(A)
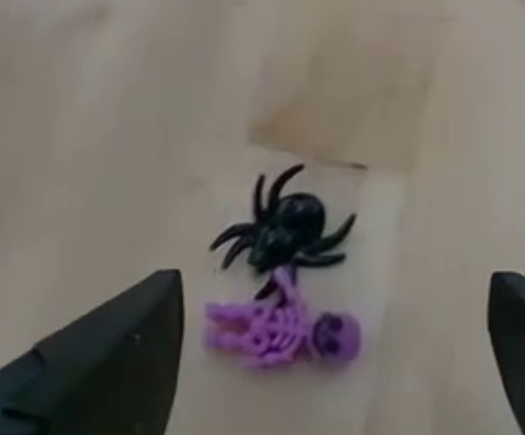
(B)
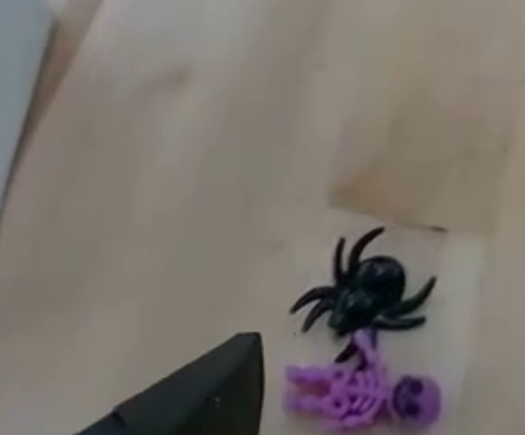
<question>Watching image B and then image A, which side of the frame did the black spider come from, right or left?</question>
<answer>Right.</answer>
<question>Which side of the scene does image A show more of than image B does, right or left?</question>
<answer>Right.</answer>
